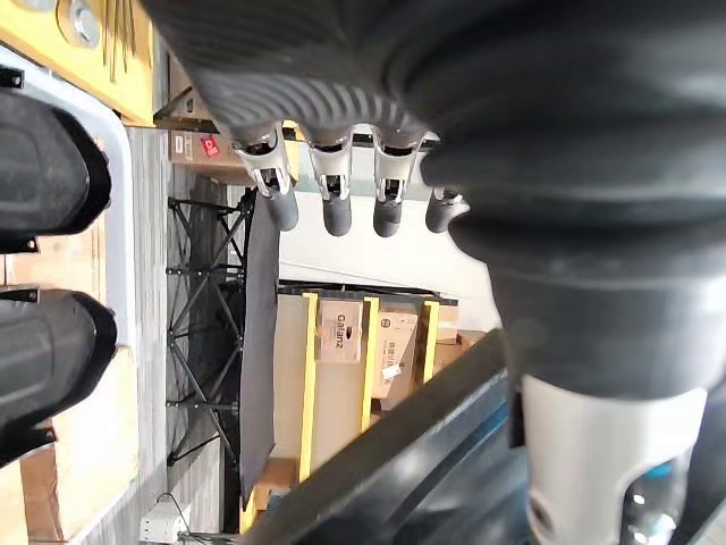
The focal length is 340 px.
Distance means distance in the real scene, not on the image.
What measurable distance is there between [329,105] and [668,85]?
69 millimetres

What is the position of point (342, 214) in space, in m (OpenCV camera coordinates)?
(-0.016, -0.037, 0.180)

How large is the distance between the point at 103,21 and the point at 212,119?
3.266 ft

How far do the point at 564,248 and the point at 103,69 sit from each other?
1.066m

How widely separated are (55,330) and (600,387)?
1.392 ft

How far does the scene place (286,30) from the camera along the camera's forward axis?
62 mm

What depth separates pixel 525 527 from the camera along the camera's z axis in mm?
140

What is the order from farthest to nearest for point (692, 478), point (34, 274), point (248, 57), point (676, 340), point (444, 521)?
point (34, 274), point (692, 478), point (444, 521), point (248, 57), point (676, 340)

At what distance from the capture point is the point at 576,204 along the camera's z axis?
4.7cm

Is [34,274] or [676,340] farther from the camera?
[34,274]

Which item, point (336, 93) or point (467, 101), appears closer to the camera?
point (467, 101)

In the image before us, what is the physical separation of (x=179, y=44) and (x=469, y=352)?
120 millimetres

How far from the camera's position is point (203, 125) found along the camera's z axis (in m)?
0.979

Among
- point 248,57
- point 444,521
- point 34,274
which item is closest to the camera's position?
point 248,57

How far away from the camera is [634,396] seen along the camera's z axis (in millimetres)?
51

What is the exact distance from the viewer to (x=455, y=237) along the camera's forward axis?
0.070m

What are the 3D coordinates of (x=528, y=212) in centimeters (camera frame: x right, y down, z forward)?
(2.4, -1.1, 5.3)

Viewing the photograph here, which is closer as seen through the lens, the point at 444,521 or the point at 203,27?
the point at 203,27

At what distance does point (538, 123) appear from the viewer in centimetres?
4.7

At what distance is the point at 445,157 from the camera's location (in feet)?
0.207

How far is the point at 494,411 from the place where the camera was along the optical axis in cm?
11.1

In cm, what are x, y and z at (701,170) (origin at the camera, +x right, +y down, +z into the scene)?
(4.0, -1.4, 4.1)
